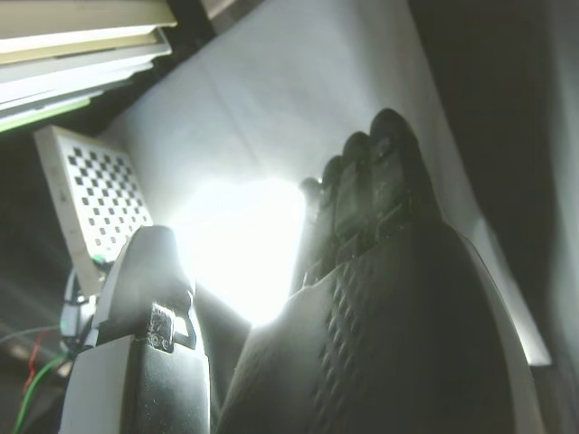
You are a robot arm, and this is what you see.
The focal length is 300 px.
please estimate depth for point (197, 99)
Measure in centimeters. 38.5 cm, roughly.
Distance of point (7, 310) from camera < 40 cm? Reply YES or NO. NO
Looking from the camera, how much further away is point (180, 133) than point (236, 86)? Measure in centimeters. Estimated 6.0 cm.
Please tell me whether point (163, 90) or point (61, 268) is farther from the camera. The farther one is point (61, 268).
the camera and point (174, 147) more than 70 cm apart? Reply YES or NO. NO
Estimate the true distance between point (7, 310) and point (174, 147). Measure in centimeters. The distance is about 51.6 cm.
